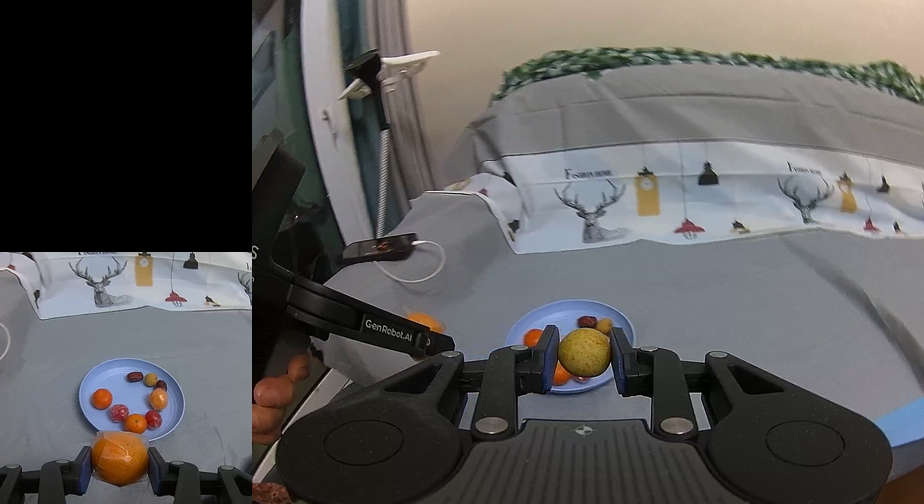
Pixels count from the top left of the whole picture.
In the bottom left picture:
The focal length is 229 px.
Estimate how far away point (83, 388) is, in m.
0.423
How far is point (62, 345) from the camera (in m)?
0.526
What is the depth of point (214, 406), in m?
0.447
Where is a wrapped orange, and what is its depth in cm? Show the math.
Pixel: (119, 457)
Edges: (119, 431), (119, 486)
Span in the image = 486 - 431 = 55 px
Physical span ≈ 3.2 cm
Distance from the camera = focal length · physical span / span in the image = 229 · 3.2 / 55 = 13.3 cm
